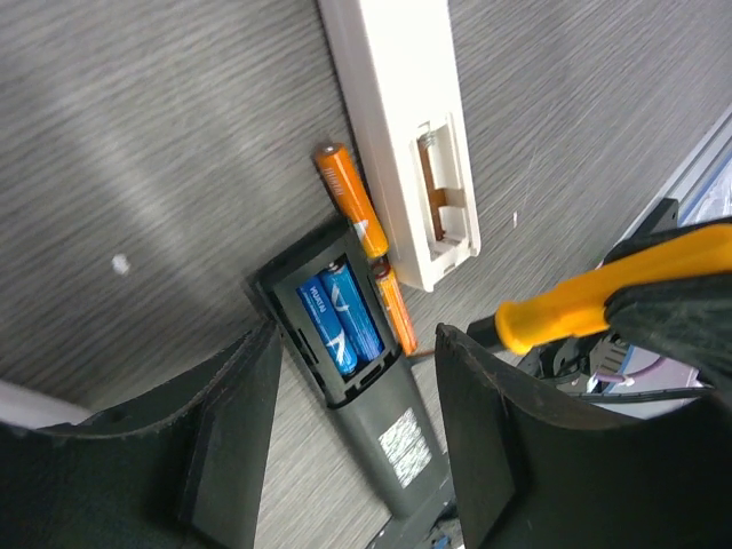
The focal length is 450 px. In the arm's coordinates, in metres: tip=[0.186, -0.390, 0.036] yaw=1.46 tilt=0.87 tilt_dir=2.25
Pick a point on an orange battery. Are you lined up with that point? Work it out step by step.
Orange battery: pixel (350, 209)
Where the gripper would land if it went straight down: (337, 322)
Error right in the picture ≈ 0.010 m
Error up in the picture ≈ 0.037 m
Picture right, in the arm's axes = (cos(yaw), sin(yaw)) = (cos(1.46), sin(1.46)) = (0.111, 0.994)
Picture up, in the arm's axes = (-sin(yaw), cos(yaw)) = (-0.994, 0.111)
Move = error right × picture right + error up × picture up = 0.010 × (0.111, 0.994) + 0.037 × (-0.994, 0.111) = (-0.036, 0.014) m
Goal = tip + move = (0.186, -0.390) + (-0.036, 0.014) = (0.150, -0.376) m
Distance to move = √((-0.036)² + 0.014²) = 0.039 m
Lined up (within 0.02 m)? 0.039 ≥ 0.02, so no
